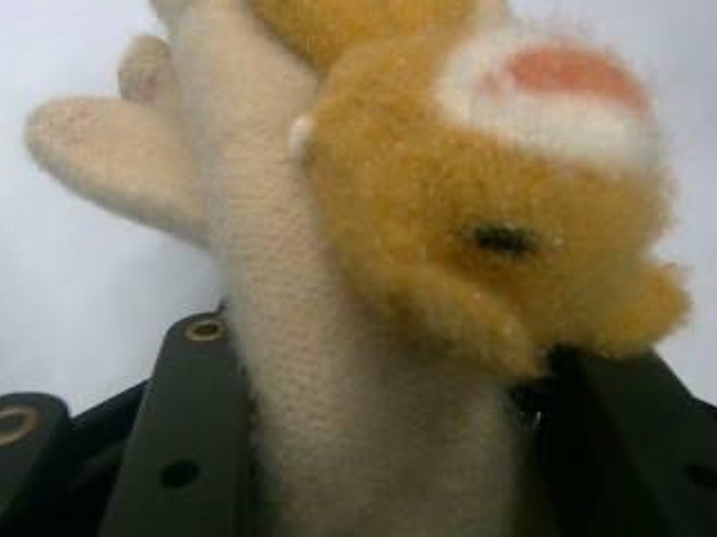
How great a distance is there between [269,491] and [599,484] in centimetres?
4.4

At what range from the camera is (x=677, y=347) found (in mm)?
202

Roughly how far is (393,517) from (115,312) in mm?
159

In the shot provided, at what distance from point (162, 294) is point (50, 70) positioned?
0.125 meters

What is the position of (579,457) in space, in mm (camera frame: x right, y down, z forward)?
(30, 26, 68)

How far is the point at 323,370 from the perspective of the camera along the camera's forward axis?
0.226 ft

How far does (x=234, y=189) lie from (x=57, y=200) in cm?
16.7

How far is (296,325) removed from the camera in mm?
70

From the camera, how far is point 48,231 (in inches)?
7.83

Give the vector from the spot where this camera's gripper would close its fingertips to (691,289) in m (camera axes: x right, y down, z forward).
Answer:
(0.140, 0.014, 0.101)

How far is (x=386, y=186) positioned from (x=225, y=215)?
28 millimetres

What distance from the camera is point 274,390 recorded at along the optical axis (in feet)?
0.226

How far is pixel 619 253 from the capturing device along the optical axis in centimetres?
6.2

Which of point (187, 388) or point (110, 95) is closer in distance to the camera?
point (187, 388)

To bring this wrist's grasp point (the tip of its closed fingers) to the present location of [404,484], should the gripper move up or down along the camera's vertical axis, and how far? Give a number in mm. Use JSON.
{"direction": "down", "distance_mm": 36}

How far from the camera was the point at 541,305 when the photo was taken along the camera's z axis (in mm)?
66

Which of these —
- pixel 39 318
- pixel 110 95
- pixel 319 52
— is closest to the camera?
pixel 319 52

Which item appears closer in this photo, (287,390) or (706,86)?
(287,390)

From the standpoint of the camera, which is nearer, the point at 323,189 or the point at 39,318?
the point at 323,189

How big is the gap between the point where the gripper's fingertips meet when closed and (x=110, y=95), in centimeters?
17.8

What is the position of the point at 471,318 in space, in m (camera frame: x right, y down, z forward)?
(0.015, 0.007, 0.064)

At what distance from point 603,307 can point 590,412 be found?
1.5 centimetres

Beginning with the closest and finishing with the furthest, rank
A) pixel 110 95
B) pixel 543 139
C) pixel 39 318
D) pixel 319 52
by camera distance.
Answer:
pixel 543 139
pixel 319 52
pixel 39 318
pixel 110 95

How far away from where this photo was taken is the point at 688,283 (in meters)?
0.210

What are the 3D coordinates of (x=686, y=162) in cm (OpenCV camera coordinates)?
(15.1, -4.9, 22.6)

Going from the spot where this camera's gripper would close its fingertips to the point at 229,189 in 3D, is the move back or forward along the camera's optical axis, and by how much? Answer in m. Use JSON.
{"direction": "back", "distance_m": 0.030}

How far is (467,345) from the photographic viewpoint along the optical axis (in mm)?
66
